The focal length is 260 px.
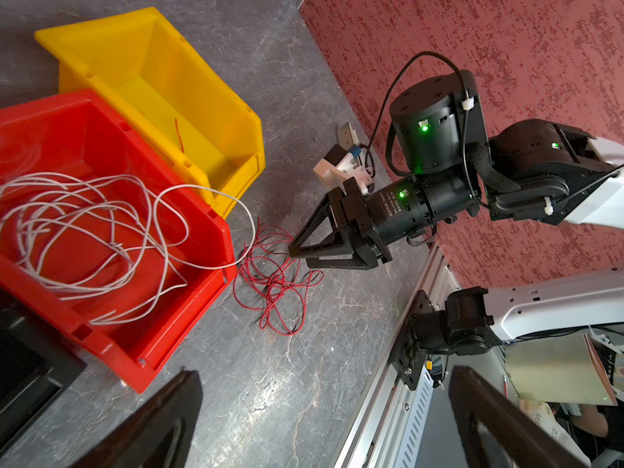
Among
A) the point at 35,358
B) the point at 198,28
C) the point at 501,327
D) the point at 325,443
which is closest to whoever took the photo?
the point at 35,358

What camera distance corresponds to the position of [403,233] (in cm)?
27.2

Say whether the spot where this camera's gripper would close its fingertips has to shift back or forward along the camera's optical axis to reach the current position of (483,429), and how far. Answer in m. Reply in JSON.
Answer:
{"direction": "back", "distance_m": 0.020}

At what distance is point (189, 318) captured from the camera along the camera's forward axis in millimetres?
237

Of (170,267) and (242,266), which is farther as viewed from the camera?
(242,266)

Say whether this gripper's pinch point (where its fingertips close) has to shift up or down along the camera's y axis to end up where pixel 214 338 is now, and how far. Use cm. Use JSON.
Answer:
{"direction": "down", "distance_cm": 5.1}

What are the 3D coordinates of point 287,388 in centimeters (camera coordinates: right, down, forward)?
(-2.8, 16.8, 30.9)

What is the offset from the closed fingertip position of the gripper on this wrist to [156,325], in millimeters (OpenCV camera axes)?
(-129, 19, 123)

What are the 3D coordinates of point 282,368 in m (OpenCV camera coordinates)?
(-0.034, 0.148, 0.313)

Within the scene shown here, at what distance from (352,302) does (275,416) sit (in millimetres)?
193

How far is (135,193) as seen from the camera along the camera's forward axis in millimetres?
249

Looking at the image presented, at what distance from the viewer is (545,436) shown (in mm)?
60

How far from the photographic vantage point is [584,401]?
64.6 cm

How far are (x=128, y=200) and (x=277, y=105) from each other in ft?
1.019

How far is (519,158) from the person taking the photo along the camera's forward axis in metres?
0.218

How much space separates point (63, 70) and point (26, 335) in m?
0.190

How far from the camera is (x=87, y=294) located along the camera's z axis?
22.0 cm

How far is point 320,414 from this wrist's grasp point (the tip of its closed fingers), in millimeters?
277

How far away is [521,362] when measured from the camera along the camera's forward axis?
0.720 m

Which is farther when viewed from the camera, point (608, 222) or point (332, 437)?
point (332, 437)

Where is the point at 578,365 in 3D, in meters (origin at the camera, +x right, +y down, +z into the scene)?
(0.676, 0.312, 0.631)

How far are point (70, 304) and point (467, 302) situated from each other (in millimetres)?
485

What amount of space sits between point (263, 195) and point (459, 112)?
263 millimetres

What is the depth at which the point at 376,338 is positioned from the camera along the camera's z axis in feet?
1.436

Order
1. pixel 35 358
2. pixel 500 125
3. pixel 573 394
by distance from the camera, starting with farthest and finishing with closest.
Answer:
pixel 573 394 > pixel 500 125 > pixel 35 358

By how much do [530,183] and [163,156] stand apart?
31.2 centimetres

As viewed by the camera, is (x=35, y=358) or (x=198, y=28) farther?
(x=198, y=28)
